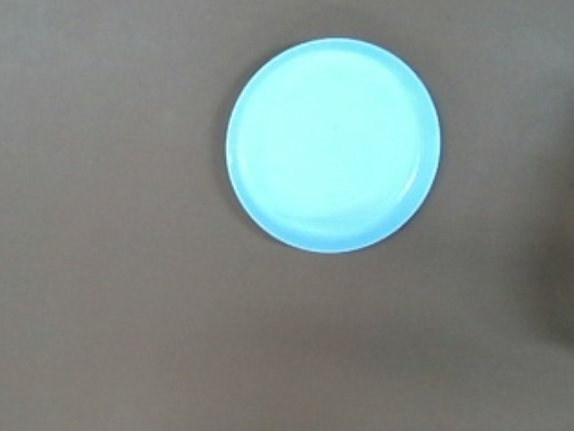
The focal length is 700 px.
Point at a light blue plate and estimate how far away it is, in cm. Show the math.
Location: (334, 129)
Edge pixels: (334, 38), (334, 252)
Size in the image = 252 - 38 = 214 px
True size ≈ 18.6 cm
Distance from the camera = focal length * true size / size in the image = 700 * 18.6 / 214 = 60.8 cm
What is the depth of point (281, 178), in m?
0.633
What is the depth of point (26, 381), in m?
0.687
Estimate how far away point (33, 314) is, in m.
0.673
